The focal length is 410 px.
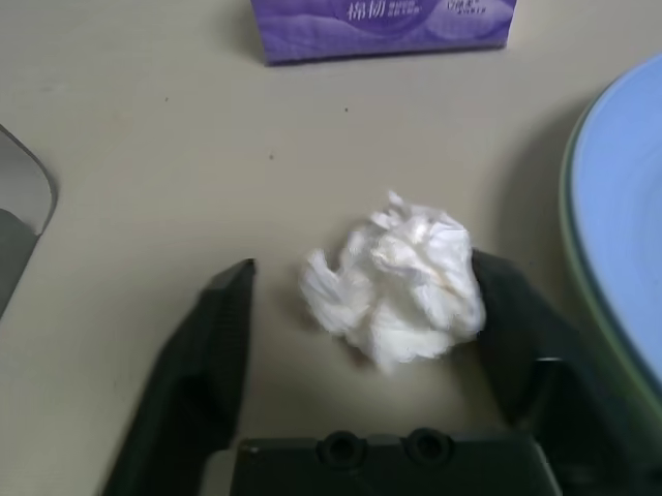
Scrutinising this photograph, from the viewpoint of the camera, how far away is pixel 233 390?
9.7 centimetres

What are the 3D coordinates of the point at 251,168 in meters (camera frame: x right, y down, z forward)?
(-0.030, -0.031, 0.162)

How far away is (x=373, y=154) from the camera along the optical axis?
16.2cm

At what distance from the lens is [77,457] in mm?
106

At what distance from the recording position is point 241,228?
14.5cm

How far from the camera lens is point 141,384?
0.116m

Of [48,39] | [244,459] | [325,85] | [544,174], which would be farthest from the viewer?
[48,39]

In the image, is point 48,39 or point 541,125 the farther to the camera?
point 48,39

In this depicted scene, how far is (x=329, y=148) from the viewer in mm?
166

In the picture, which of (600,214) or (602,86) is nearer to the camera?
(600,214)

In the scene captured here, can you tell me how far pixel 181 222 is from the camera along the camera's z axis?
0.489 ft

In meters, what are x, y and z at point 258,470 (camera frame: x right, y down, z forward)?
(-0.011, 0.036, 0.065)

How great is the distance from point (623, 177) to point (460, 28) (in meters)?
0.103

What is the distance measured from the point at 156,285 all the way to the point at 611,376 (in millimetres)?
125

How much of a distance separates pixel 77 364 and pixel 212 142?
9.9 centimetres

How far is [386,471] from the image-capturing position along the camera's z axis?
2.51 inches

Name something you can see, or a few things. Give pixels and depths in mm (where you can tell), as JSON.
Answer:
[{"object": "light-green plate", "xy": [574, 271]}, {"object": "white crumpled paper wad", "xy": [398, 277], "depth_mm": 101}]

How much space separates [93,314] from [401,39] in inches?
6.86
